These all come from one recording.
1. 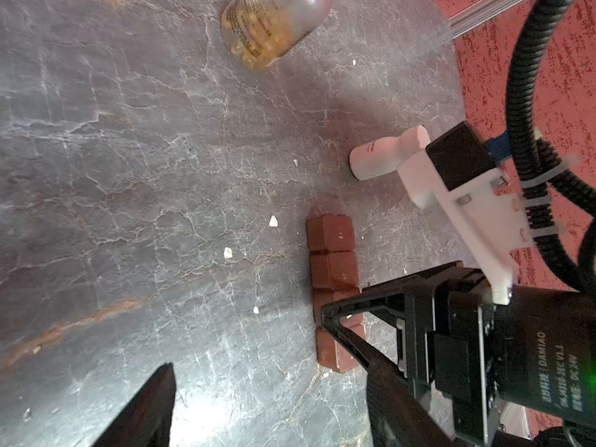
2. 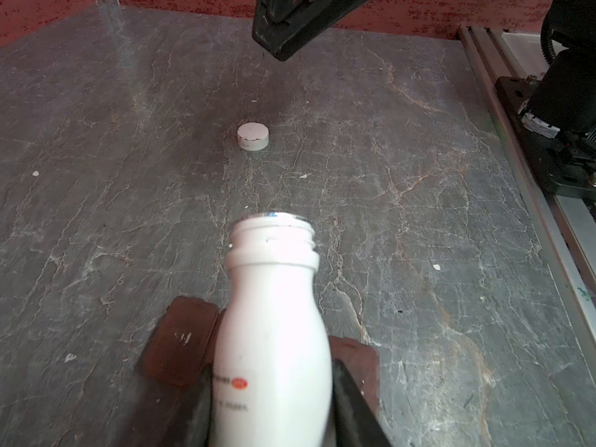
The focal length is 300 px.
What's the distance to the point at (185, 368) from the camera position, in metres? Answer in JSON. {"estimate_m": 0.144}
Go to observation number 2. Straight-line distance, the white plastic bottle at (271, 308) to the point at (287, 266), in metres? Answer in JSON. {"estimate_m": 0.012}
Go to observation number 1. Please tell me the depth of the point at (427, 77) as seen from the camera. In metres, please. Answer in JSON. {"estimate_m": 0.550}
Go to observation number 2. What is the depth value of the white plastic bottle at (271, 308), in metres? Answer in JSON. {"estimate_m": 0.079}
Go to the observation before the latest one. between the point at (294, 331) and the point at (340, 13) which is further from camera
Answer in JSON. {"estimate": "point at (340, 13)"}
